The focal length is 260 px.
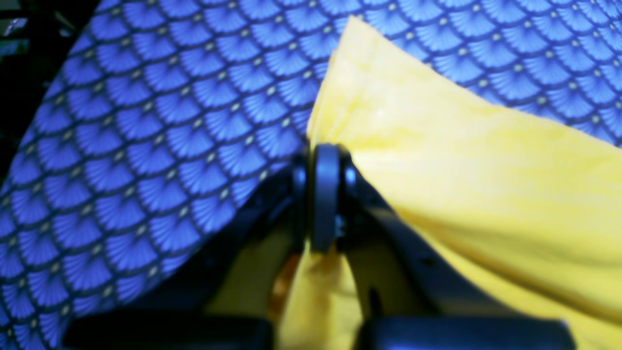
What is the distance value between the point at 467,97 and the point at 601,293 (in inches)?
5.10

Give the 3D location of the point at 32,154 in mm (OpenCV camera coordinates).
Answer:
(-192, -15, 175)

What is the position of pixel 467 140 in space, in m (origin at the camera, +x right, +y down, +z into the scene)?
(0.091, -0.023, 0.158)

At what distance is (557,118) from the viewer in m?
0.172

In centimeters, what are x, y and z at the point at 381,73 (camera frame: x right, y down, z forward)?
(4.1, -6.5, 16.5)

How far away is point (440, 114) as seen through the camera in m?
0.160

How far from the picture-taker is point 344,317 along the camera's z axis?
14.2cm

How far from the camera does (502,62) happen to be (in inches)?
7.12

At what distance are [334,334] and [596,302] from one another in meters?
0.142

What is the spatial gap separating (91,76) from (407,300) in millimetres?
239

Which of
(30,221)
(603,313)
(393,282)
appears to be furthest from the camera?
(30,221)

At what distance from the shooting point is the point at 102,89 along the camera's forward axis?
0.597 feet

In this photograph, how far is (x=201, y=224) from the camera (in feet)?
0.538

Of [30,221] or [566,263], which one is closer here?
[566,263]

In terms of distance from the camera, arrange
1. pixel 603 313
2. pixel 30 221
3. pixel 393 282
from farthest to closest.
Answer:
pixel 30 221, pixel 603 313, pixel 393 282

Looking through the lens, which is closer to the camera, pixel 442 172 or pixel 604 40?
pixel 442 172

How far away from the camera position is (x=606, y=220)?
145 millimetres

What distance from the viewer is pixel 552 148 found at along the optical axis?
0.511 feet

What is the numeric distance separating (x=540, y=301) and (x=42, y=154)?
32.3cm

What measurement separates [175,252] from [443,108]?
0.187 meters

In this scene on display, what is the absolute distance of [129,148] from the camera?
17.5cm

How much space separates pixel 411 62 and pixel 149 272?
0.212 meters

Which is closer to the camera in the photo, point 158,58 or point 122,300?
point 122,300
